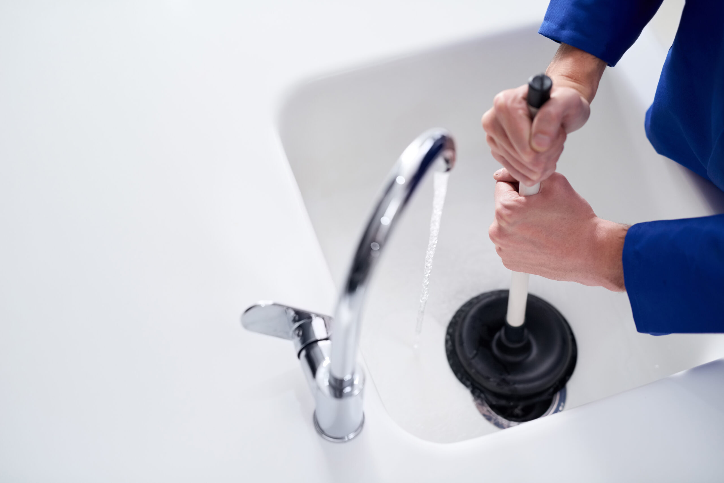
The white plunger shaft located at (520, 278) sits 89.2 centimetres from the camera.
